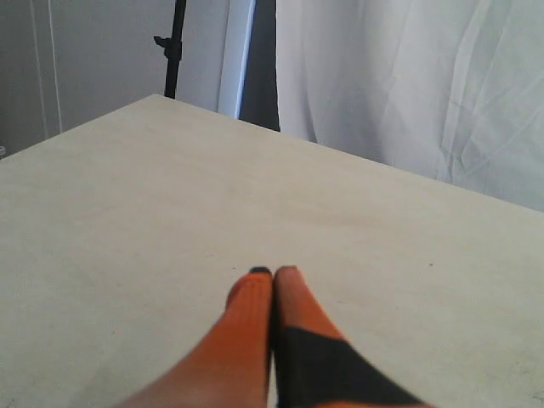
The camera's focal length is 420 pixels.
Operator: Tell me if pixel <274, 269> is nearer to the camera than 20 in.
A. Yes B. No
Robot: A.
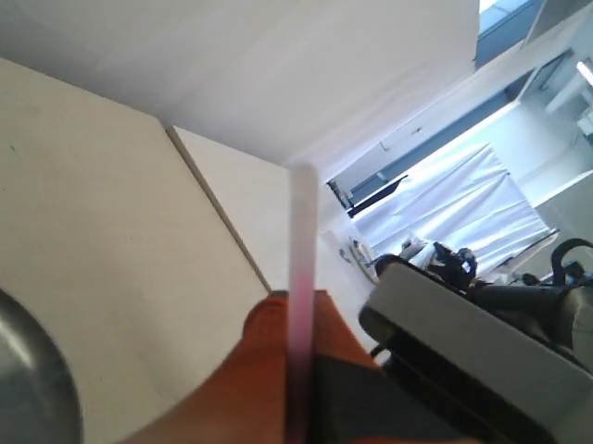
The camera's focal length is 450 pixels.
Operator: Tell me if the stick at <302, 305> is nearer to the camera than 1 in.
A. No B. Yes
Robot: A.
